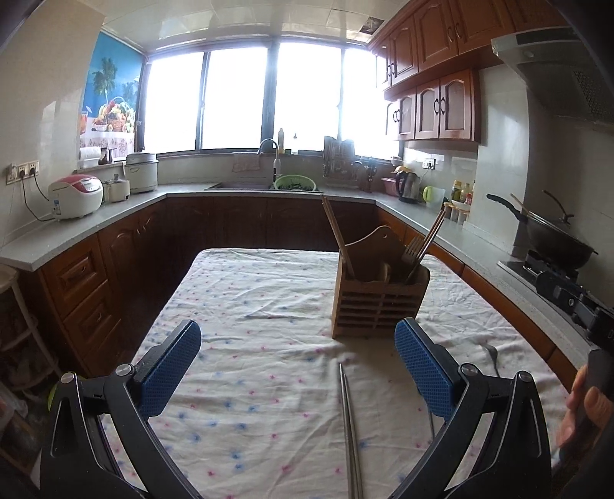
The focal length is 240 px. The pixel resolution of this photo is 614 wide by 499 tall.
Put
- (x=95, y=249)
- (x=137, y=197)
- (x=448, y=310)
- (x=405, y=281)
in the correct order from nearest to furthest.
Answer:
(x=405, y=281)
(x=448, y=310)
(x=95, y=249)
(x=137, y=197)

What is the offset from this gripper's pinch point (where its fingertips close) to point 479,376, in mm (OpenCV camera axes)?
(65, 9, -75)

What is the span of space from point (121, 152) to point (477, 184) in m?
2.66

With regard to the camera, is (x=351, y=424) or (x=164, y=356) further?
(x=351, y=424)

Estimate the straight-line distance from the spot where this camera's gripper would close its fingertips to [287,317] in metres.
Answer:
0.31

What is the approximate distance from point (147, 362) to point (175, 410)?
0.24 metres

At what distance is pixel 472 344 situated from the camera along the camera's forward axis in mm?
342

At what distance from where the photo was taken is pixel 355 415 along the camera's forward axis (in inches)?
9.52

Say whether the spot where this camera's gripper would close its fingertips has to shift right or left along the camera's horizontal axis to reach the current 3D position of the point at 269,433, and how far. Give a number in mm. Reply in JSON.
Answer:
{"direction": "left", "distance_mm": 30}

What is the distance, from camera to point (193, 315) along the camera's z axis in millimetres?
409

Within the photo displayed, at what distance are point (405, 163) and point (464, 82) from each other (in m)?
1.29

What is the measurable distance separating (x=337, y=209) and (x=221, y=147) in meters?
1.31

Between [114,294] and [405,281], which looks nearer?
[405,281]

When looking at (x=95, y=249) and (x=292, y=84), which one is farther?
(x=292, y=84)

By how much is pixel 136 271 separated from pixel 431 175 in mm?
2174

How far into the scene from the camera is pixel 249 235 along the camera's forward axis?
1561mm

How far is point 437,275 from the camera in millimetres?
616

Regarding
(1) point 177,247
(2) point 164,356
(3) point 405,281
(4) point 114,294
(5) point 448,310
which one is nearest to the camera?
(2) point 164,356

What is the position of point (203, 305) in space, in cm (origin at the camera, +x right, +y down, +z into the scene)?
(-18.4, 10.6, 44.1)

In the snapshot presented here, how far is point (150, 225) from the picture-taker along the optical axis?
4.109 feet

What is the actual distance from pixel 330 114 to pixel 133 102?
195.0 centimetres

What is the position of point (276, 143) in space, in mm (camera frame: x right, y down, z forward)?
(-157, -902, 1824)

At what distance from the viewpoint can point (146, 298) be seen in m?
1.22

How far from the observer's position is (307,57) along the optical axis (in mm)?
1707

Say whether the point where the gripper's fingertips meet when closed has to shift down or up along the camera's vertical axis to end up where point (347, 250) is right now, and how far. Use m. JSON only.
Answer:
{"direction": "up", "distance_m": 0.037}

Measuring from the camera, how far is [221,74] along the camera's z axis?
173.2 centimetres

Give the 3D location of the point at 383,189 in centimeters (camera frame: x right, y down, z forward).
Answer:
(76.7, -54.3, 190.8)
